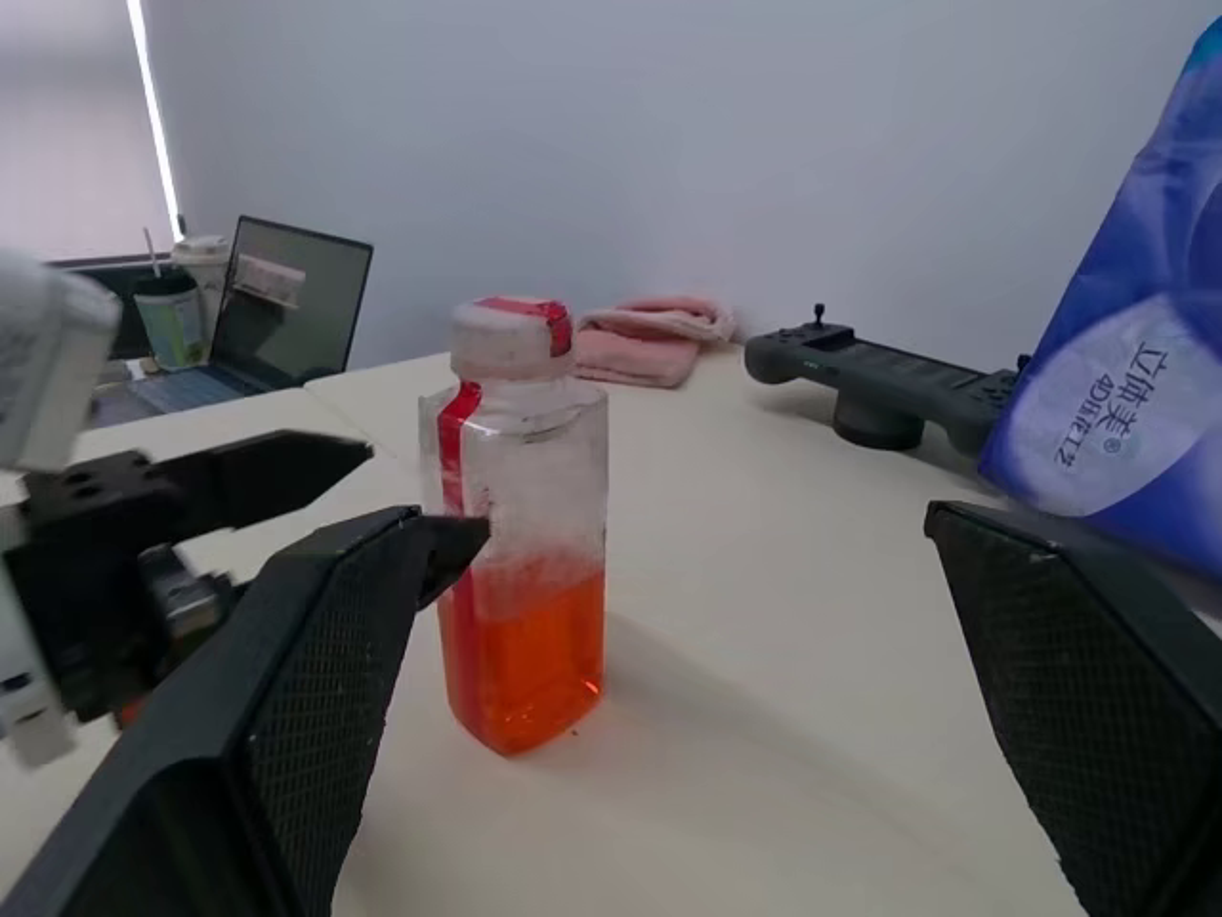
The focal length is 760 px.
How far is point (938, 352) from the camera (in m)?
0.594
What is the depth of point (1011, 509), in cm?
44.5
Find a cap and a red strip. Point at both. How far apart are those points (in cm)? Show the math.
Cap: at (506, 335), depth: about 21.6 cm
Red strip: at (451, 419), depth: about 22.1 cm
Difference across the image: about 2.9 cm
Depth difference = 22.1 - 21.6 = 0.5 cm
Distance = sqrt(difference across the image^2 + depth difference^2) = sqrt(2.9^2 + 0.5^2) = 2.9 cm
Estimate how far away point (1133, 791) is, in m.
0.065
